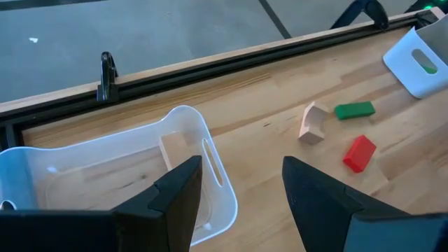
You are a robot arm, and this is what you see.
Give the horizontal direction the small plain tan wooden block at (311, 135) has to move in to be centred in the image. left
with the green bar block at (352, 110) stationary, does the gripper need to move left to line up with it? Answer yes or no. no
